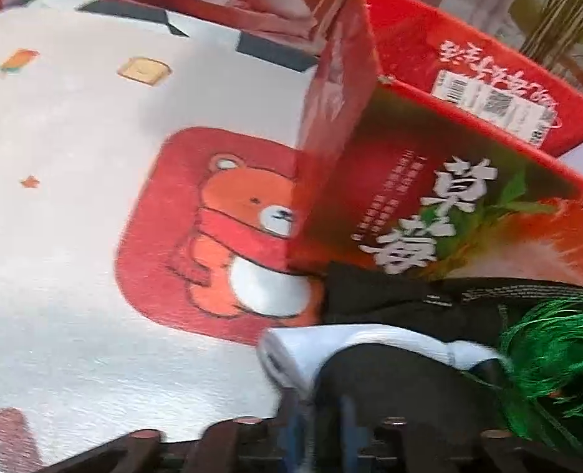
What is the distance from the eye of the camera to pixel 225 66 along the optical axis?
16.99 inches

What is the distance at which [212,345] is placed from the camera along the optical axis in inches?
8.82

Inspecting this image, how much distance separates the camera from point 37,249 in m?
0.226

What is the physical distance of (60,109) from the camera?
0.311m

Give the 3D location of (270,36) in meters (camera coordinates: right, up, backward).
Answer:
(-0.033, 0.301, -0.657)

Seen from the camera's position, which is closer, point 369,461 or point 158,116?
point 369,461

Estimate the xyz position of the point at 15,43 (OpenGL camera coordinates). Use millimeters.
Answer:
(-259, 188, -357)

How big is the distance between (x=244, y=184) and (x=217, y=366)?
139 millimetres

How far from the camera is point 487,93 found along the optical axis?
407mm

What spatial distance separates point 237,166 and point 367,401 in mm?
214

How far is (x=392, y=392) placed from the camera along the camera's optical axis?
16.0cm

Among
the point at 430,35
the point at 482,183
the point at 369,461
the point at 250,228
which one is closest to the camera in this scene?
the point at 369,461

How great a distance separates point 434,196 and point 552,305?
10.4 cm

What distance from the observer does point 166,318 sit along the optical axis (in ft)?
0.741

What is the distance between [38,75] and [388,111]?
0.297m

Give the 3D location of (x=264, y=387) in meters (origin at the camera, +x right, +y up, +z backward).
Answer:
(-0.014, -0.072, -0.217)

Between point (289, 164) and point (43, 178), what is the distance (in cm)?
17.6

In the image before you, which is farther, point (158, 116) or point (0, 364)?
point (158, 116)

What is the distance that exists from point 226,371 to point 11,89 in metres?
0.282

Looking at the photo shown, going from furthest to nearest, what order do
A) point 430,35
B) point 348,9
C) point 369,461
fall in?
1. point 430,35
2. point 348,9
3. point 369,461

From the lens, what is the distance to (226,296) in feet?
0.810

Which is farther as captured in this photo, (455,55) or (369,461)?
(455,55)

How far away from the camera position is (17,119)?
288 mm
